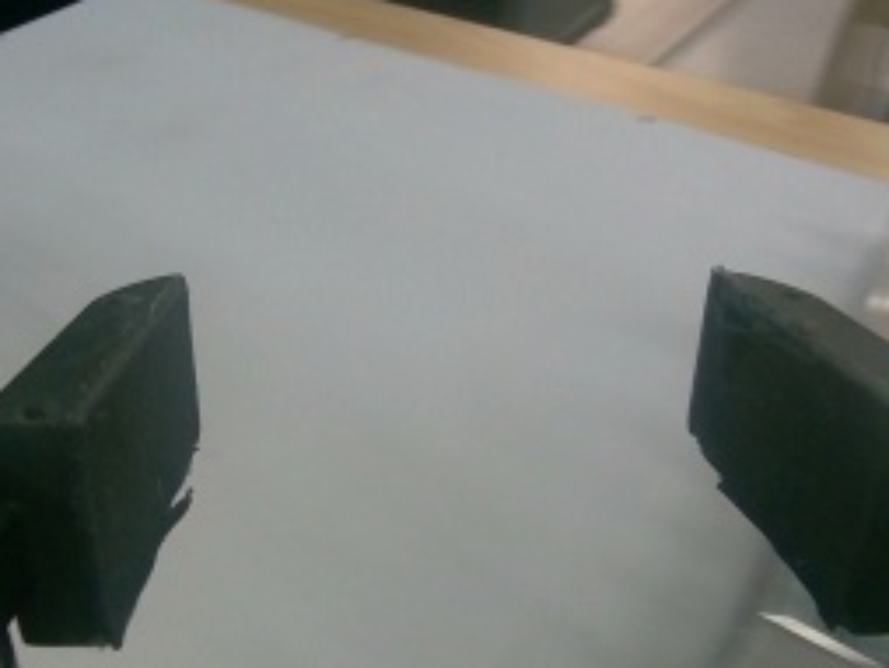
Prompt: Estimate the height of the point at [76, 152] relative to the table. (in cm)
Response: about 0.0 centimetres

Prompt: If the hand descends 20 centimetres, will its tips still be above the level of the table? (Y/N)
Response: N

